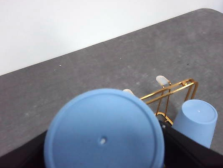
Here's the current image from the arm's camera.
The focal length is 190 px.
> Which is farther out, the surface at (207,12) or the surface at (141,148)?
The surface at (207,12)
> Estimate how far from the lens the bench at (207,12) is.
About 0.890 metres
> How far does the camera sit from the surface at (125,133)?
About 0.093 metres
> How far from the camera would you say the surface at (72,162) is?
About 0.087 metres
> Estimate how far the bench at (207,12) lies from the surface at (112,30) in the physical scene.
About 0.467 metres
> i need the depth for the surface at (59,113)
About 0.101 metres
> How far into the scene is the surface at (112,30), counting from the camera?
About 0.766 metres
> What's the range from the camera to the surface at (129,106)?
About 0.100 metres
